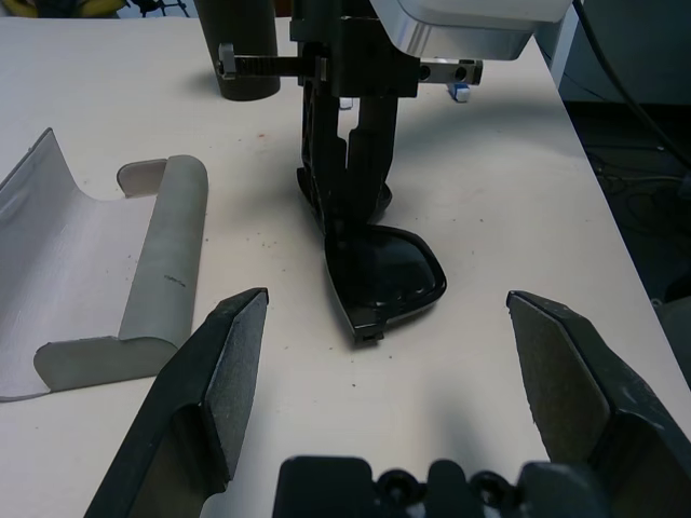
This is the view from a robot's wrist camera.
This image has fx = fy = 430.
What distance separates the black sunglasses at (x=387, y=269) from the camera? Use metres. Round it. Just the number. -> 0.20
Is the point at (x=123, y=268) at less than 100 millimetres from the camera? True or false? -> False.
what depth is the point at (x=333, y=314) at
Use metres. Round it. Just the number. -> 0.20
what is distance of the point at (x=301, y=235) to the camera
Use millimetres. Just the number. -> 243
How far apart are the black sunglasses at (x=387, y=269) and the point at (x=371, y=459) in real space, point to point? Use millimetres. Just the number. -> 82
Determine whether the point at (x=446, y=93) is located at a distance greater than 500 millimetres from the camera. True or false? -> False.
